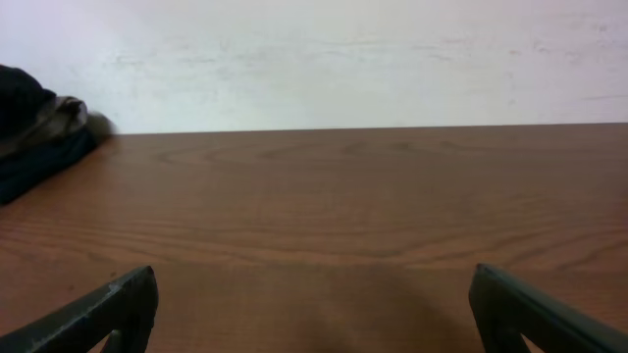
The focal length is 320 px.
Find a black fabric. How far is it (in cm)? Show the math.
Position in the image: (33, 165)
Edges: (33, 148), (50, 176)
Span in the image = sqrt((50 - 33)^2 + (176 - 148)^2) = 33 px
Physical span: about 4.9 cm
Distance from the camera = focal length * physical span / span in the image = 320 * 4.9 / 33 = 47.5 cm
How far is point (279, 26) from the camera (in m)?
0.528
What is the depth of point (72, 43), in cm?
58.1
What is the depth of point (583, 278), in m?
0.290
